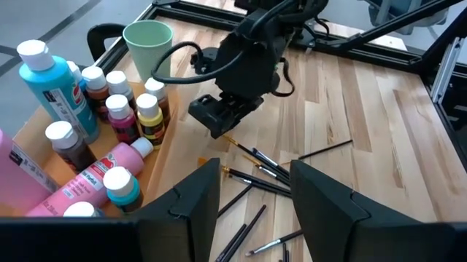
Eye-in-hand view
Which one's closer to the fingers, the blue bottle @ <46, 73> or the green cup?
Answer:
blue bottle
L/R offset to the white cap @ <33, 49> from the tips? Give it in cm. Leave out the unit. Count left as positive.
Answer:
23.2
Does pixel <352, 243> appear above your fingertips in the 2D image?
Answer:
No.
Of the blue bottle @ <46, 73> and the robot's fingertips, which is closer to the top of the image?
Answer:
The blue bottle @ <46, 73>.
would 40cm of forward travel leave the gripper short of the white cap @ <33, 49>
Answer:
No.
